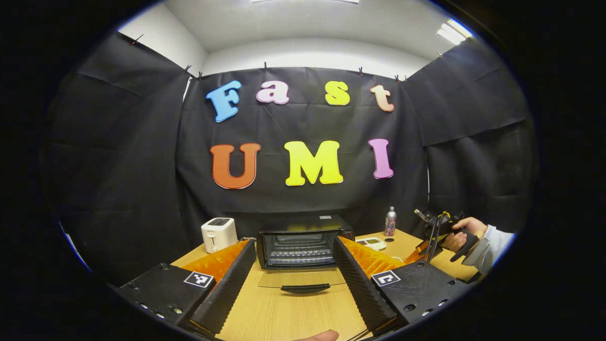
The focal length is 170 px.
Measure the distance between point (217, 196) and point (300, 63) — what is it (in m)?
1.29

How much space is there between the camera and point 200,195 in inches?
31.86

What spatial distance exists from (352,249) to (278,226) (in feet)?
1.55

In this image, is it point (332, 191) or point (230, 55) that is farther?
point (230, 55)

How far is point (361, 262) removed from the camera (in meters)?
0.09

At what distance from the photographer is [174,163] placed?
2.448ft

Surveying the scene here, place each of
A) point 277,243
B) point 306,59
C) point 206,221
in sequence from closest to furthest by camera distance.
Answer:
point 277,243, point 206,221, point 306,59

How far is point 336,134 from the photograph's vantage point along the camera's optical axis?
3.207 feet

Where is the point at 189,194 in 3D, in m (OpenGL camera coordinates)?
(-0.688, -0.166, -0.806)

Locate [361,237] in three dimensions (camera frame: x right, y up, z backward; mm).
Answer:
(318, -406, -766)

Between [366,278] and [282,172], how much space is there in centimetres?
85.8

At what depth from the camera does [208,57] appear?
101.4 centimetres

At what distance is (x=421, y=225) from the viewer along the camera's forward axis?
914 millimetres

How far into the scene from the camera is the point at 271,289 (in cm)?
36.7

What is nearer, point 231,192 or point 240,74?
point 231,192

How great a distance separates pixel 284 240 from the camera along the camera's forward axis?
2.205 feet

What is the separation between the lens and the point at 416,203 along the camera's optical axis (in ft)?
3.01

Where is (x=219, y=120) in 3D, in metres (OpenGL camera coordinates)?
(-0.534, 0.364, -0.902)

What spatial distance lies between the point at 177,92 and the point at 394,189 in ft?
5.38

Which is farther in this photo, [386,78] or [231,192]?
[386,78]

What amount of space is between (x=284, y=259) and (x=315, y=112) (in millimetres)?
937

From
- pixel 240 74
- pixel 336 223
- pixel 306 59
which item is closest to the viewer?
pixel 336 223

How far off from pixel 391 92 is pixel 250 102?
1.09m
